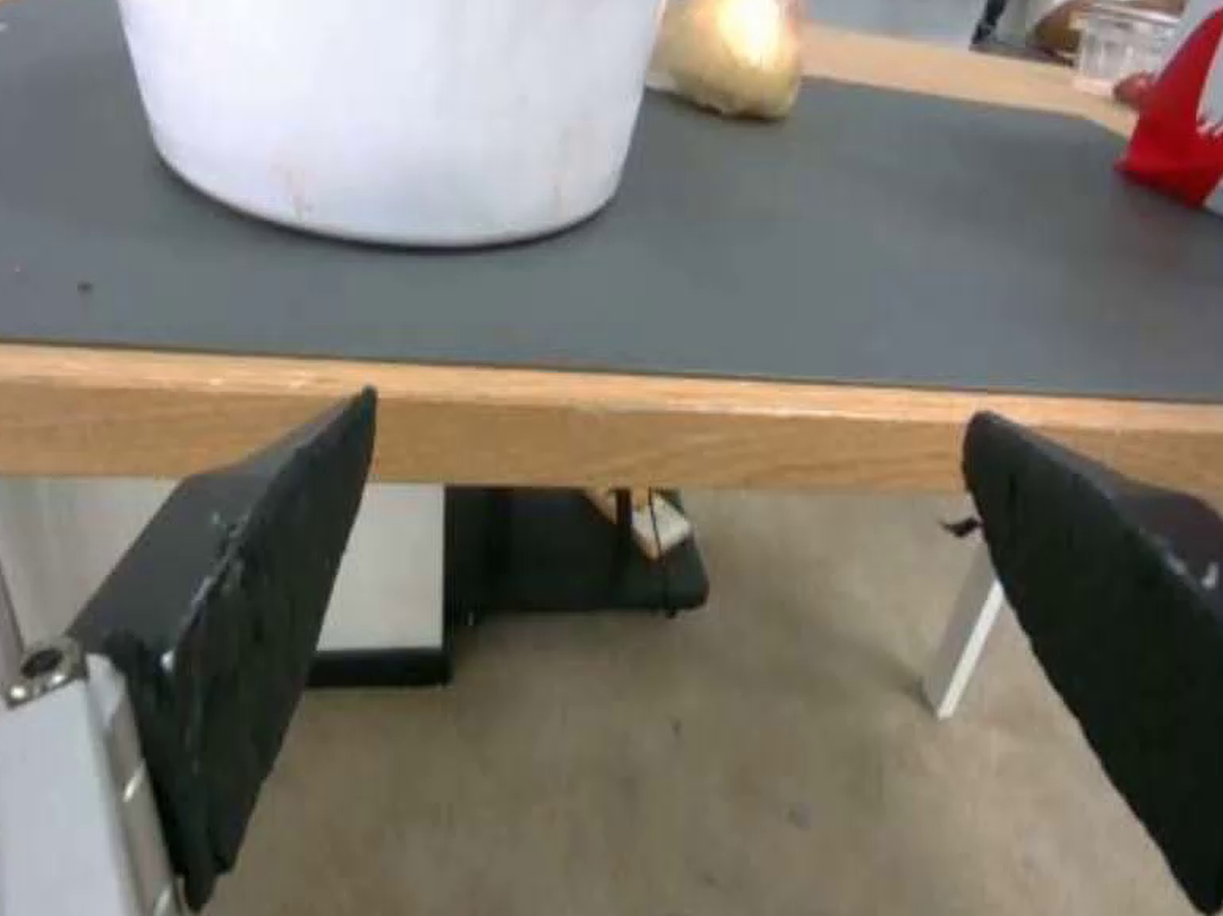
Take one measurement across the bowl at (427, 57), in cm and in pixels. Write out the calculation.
Real size: about 18.7 cm
Endpoints: (131, 57), (651, 57)
Apparent size = 651 - 131 = 520 px
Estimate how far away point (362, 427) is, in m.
0.126
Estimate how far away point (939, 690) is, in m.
1.249
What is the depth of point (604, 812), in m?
1.047
